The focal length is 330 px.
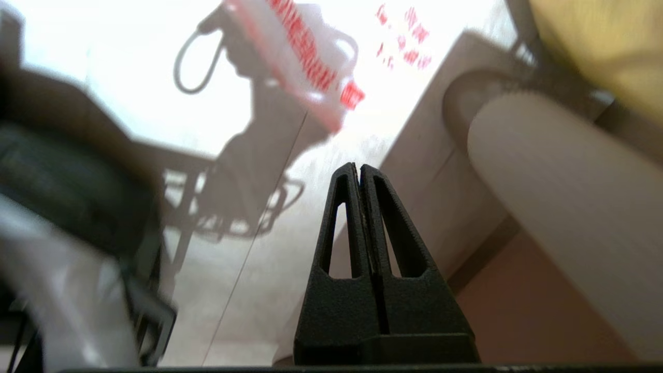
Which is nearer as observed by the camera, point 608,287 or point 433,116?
point 608,287

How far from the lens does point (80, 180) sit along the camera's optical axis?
37.7 centimetres

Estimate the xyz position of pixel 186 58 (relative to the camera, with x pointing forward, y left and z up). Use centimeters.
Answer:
(44.9, 19.9, 17.5)

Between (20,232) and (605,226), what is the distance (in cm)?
55.4

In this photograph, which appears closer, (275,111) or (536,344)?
(275,111)

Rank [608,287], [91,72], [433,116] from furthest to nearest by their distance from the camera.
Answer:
[433,116]
[91,72]
[608,287]

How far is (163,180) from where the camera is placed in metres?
0.561

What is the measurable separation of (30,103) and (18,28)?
0.099 m

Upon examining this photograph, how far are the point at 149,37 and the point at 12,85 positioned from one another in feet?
0.631

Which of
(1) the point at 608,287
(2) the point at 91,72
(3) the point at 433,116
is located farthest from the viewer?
(3) the point at 433,116

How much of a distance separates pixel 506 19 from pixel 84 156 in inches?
25.15

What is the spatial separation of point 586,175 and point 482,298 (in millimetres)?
615

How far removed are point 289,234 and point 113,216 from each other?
14.23 inches

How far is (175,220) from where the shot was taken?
2.050 ft

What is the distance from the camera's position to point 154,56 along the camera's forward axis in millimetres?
440

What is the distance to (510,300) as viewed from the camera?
0.787 metres

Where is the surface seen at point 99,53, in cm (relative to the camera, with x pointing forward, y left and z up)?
(42.5, 30.3, 17.3)

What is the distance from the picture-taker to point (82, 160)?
419 mm

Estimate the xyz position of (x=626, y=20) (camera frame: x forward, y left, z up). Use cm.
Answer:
(34.0, -30.7, 17.3)

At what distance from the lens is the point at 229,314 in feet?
2.800

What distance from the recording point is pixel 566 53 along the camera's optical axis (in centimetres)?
43.5

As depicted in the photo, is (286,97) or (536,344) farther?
(536,344)

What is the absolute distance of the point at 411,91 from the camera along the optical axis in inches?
21.64
